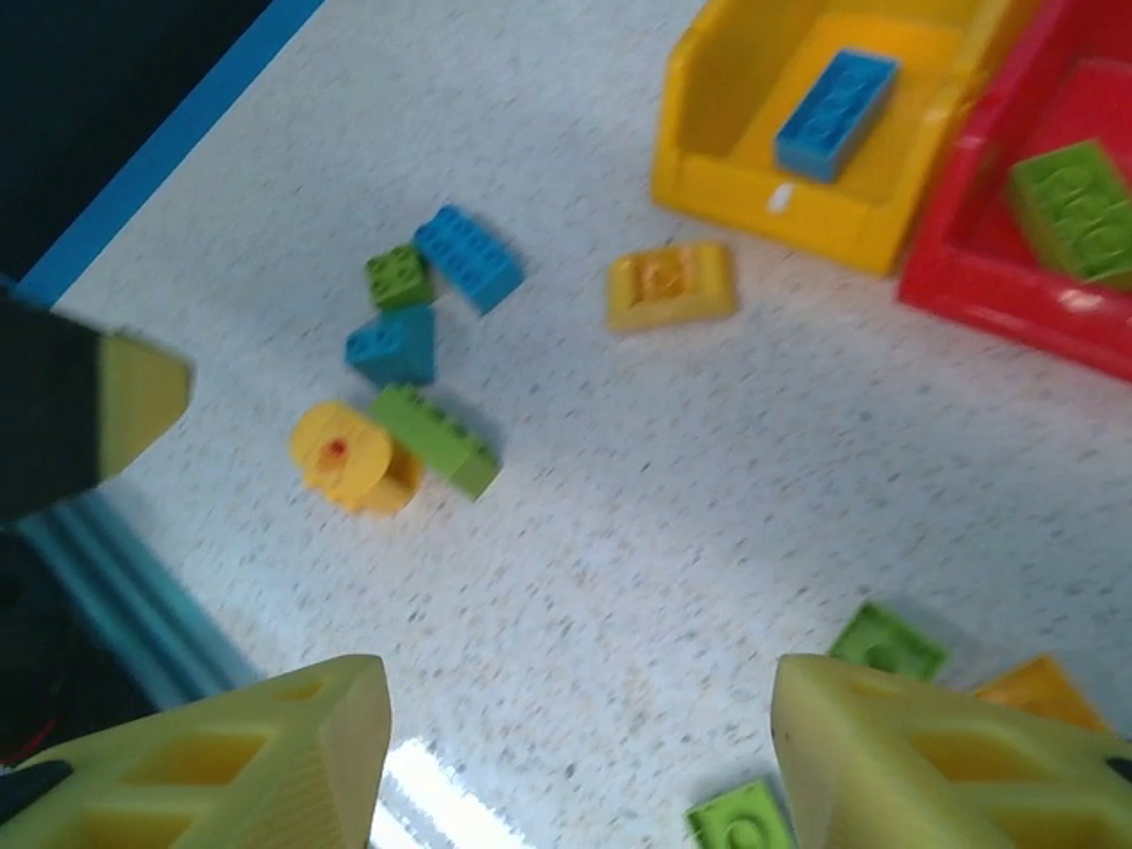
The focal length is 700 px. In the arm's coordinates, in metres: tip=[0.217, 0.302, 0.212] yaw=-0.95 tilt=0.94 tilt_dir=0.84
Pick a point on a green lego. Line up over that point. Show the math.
Green lego: at (878, 641)
Spot straight below the gripper: (727, 735)
Error right in the picture ≈ 0.058 m
Error up in the picture ≈ 0.029 m
Picture right, in the arm's axes = (cos(yaw), sin(yaw)) = (cos(-0.95), sin(-0.95)) = (0.582, -0.813)
Picture up, in the arm's axes = (-sin(yaw), cos(yaw)) = (0.813, 0.582)
Move = error right · picture right + error up · picture up = 0.058 · (0.582, -0.813) + 0.029 · (0.813, 0.582) = (0.057, -0.030) m
Goal = tip + move = (0.217, 0.302) + (0.057, -0.030) = (0.274, 0.272) m
Distance to move = √(0.057² + (-0.030)²) = 0.064 m
Already lined up (within 0.02 m)? 0.064 ≥ 0.02, so no
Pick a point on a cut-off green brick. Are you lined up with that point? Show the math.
Cut-off green brick: at (398, 282)
Spot straight below the gripper: (727, 735)
Error right in the picture ≈ -0.154 m
Error up in the picture ≈ 0.230 m
Picture right, in the arm's axes = (cos(yaw), sin(yaw)) = (cos(-0.95), sin(-0.95)) = (0.582, -0.813)
Picture up, in the arm's axes = (-sin(yaw), cos(yaw)) = (0.813, 0.582)
Move = error right · picture right + error up · picture up = -0.154 · (0.582, -0.813) + 0.230 · (0.813, 0.582) = (0.097, 0.259) m
Goal = tip + move = (0.217, 0.302) + (0.097, 0.259) = (0.314, 0.561) m
Distance to move = √(0.097² + 0.259²) = 0.277 m
Lined up (within 0.02 m)? 0.277 ≥ 0.02, so no
